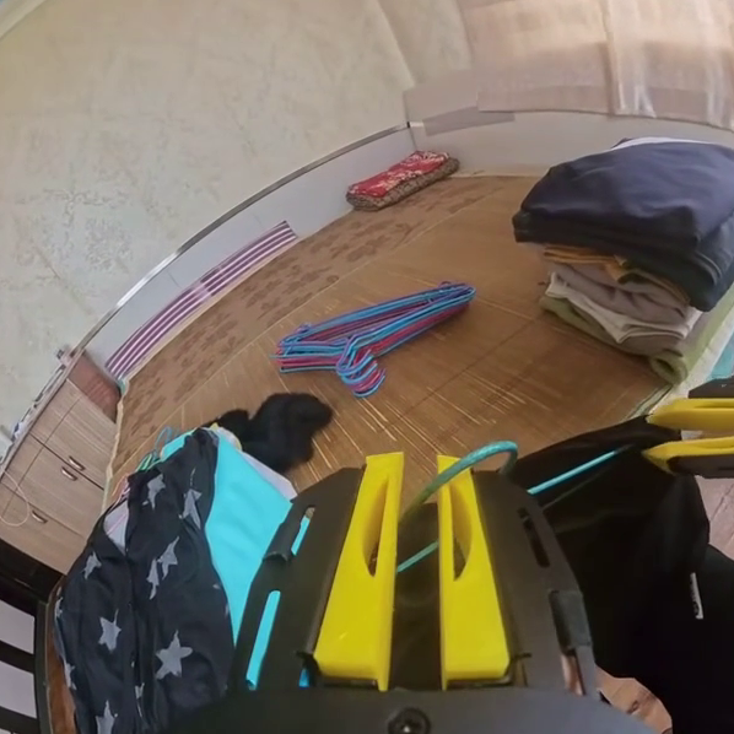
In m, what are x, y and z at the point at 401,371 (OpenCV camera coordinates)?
(0.081, 0.009, 0.814)

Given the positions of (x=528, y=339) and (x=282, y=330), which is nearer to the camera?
(x=528, y=339)

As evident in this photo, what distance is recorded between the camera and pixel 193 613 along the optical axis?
0.435 metres

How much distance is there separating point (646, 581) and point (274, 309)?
63.05 inches

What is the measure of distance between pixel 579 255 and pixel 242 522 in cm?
76.5

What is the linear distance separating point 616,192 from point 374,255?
46.10 inches

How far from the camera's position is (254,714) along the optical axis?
0.122ft

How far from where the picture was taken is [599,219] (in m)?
0.456

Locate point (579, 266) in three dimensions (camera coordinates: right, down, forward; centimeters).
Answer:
(39.4, -21.3, 58.4)

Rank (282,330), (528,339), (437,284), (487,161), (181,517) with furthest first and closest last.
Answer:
(487,161) → (282,330) → (437,284) → (528,339) → (181,517)

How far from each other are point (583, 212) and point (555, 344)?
287 mm

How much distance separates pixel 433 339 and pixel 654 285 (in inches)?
20.41

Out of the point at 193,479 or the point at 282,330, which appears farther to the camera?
the point at 282,330

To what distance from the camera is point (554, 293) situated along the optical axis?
27.74 inches

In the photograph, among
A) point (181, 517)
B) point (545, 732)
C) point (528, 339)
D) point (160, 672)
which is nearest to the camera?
point (545, 732)

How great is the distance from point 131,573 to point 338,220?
2.435 meters

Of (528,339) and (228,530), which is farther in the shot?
(528,339)

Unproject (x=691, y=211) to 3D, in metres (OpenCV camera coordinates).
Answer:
(0.420, -0.250, 0.325)

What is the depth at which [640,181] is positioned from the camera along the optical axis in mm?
432

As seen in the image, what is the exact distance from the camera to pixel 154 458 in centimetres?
93.8

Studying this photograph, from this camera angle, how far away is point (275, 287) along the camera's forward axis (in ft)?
6.140

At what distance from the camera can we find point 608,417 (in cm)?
48.1

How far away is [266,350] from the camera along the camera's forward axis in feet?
4.197
